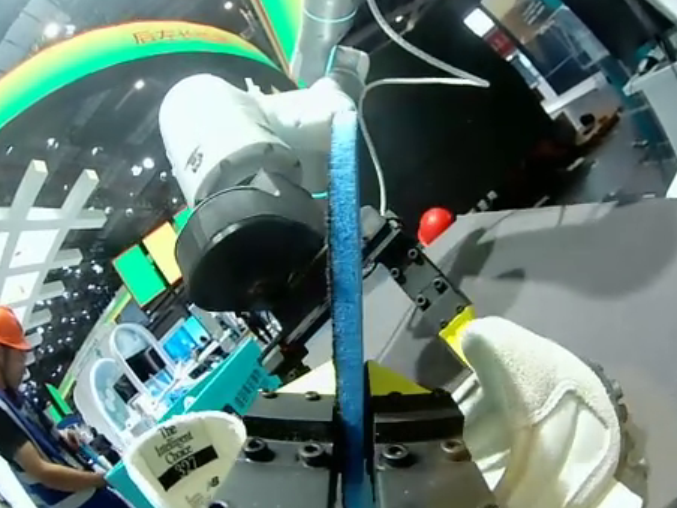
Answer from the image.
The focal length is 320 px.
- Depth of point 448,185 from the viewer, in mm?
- 2385 millimetres
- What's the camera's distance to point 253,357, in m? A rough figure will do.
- 0.63 metres
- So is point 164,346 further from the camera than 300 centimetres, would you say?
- yes
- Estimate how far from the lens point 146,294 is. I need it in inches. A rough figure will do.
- 203 inches
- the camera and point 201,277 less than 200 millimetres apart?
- yes
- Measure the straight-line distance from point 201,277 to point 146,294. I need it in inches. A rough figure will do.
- 244 inches
